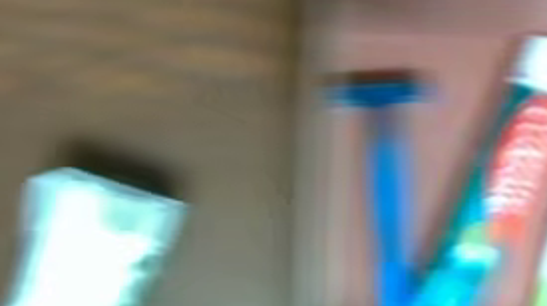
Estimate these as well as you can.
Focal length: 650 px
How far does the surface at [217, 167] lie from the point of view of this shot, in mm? Approximately 286 millimeters.
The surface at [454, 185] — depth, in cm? Around 28.2 centimeters.
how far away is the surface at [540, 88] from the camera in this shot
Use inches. It's about 10.5 inches away.
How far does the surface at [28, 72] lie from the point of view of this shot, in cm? Approximately 29.0 centimeters.
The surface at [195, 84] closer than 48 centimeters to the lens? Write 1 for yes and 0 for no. 1
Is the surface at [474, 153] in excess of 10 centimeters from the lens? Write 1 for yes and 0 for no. 1
